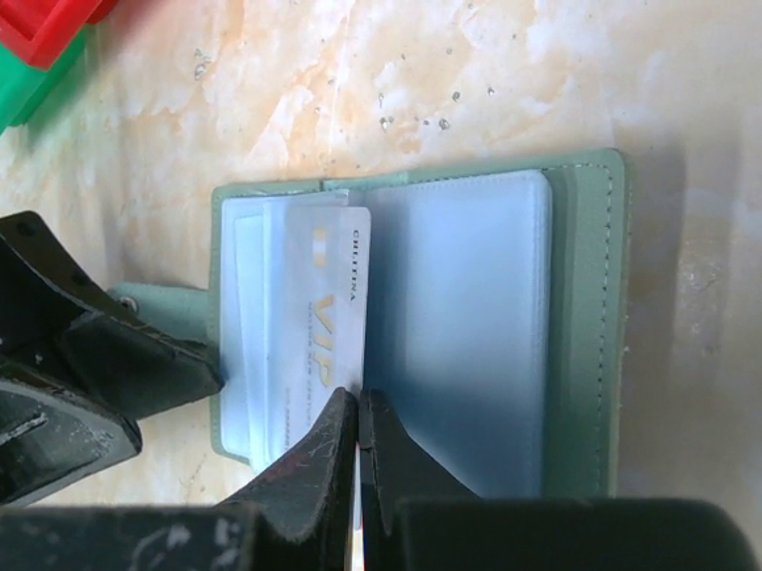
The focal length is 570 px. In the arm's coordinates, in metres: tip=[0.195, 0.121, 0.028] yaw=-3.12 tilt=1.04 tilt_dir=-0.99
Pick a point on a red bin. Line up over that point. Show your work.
Red bin: at (26, 36)
Going straight down, the gripper lands at: (413, 387)
Gap right in the picture ≈ -0.178 m
Gap up in the picture ≈ 0.137 m
Picture right, in the arm's axes = (cos(yaw), sin(yaw)) = (cos(-3.12), sin(-3.12)) = (-1.000, -0.022)
Picture up, in the arm's axes = (-sin(yaw), cos(yaw)) = (0.022, -1.000)
Move = gap right × picture right + gap up × picture up = -0.178 × (-1.000, -0.022) + 0.137 × (0.022, -1.000) = (0.181, -0.133) m
Target = tip + move = (0.195, 0.121) + (0.181, -0.133) = (0.376, -0.012) m
Distance to move = √(0.181² + (-0.133)²) = 0.225 m
Lined up before moving (within 0.02 m)? 0.225 ≥ 0.02, so no
